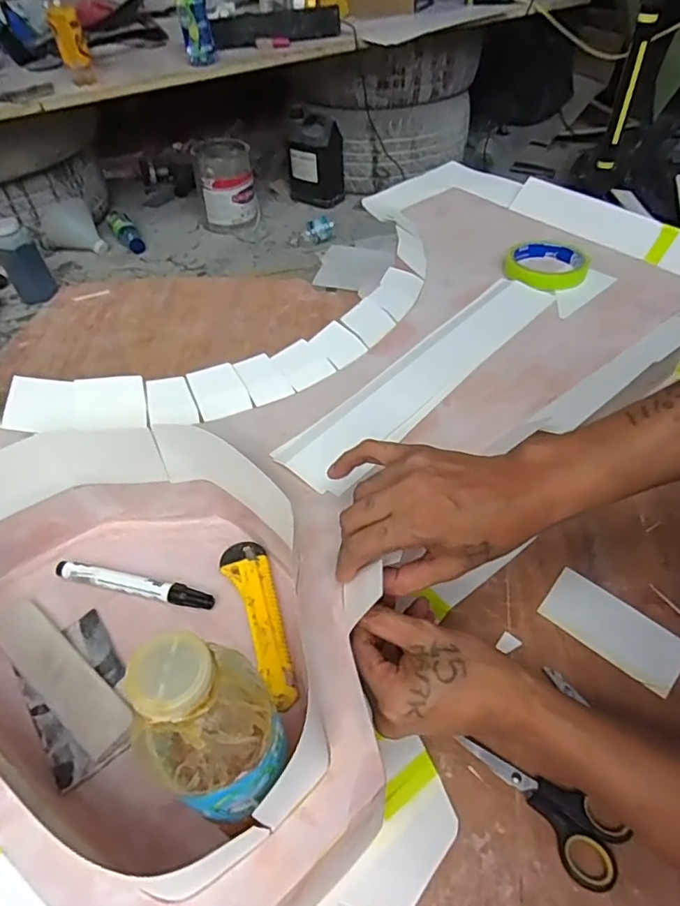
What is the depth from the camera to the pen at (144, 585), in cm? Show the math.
Edge pixels: (56, 567), (215, 603)
Actual span across the view ~ 13.8 cm
Span in pixels = sqrt((215 - 56)**2 + (603 - 567)**2) = 163 px
Focal length ~ 550 px
Distance = focal length * actual span / span in pixels = 550 * 13.8 / 163 = 46.6 cm
